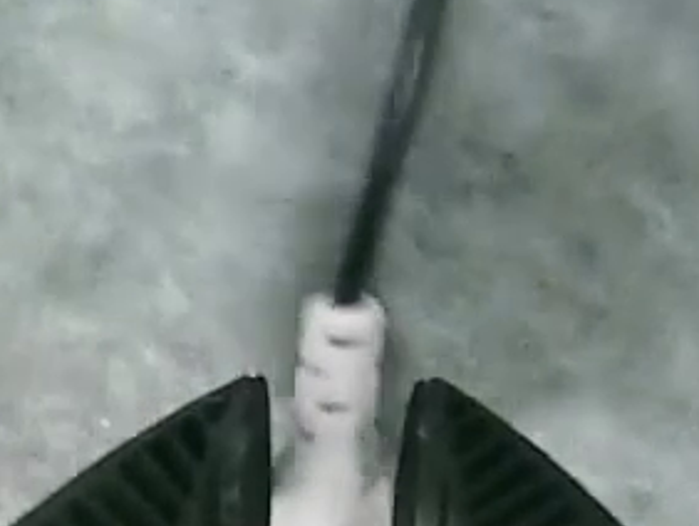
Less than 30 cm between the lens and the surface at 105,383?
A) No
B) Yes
B
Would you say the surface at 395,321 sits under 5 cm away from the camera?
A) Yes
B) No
B
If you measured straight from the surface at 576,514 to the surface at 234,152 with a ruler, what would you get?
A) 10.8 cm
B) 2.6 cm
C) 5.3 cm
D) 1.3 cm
C
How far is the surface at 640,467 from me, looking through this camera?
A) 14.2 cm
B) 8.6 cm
A
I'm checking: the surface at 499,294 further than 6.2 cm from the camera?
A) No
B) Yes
B
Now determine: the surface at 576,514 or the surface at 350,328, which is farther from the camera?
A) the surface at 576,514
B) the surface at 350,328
B
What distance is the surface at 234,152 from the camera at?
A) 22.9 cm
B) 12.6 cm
B
